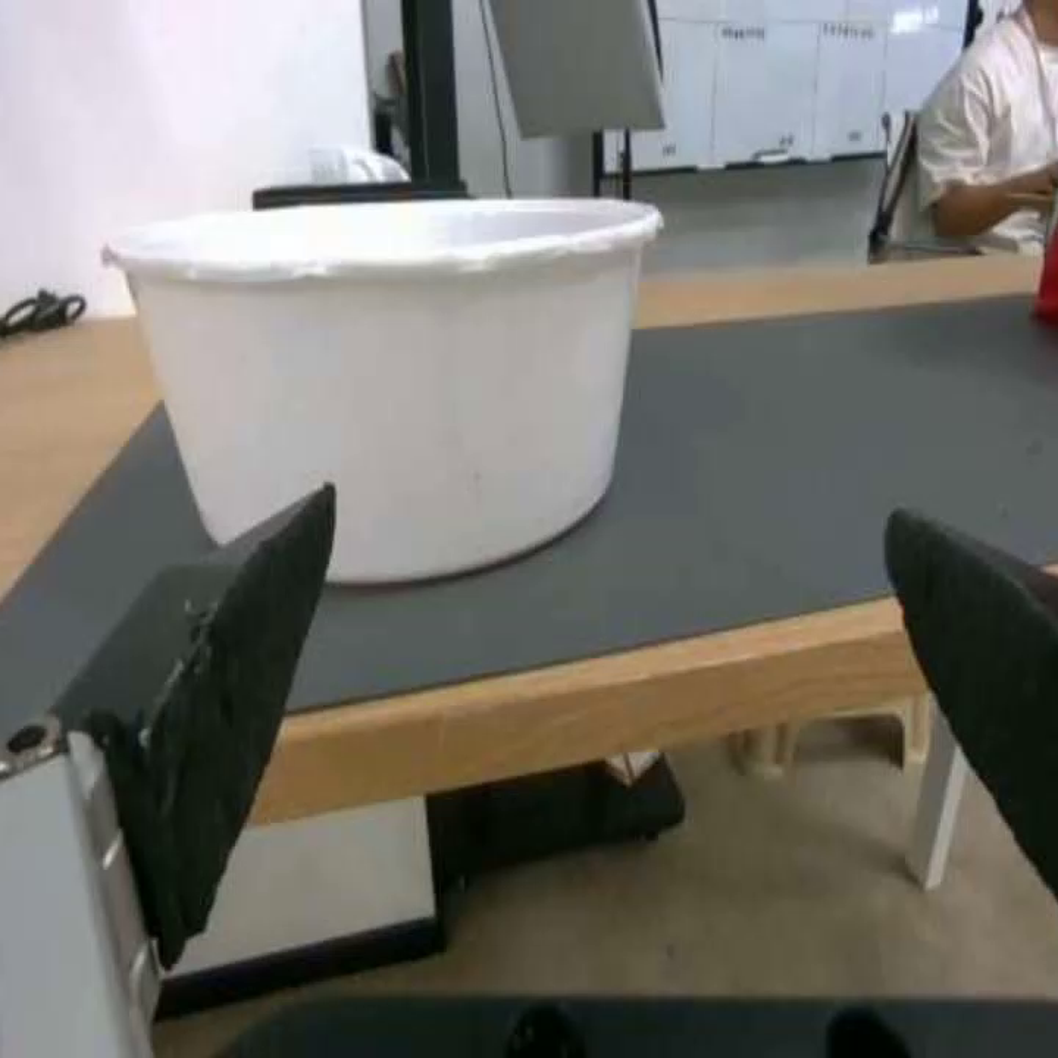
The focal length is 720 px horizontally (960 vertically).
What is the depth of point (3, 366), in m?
0.591
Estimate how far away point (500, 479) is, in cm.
28.0
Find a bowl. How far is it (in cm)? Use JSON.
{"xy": [398, 369], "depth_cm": 24.9}
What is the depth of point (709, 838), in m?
1.269
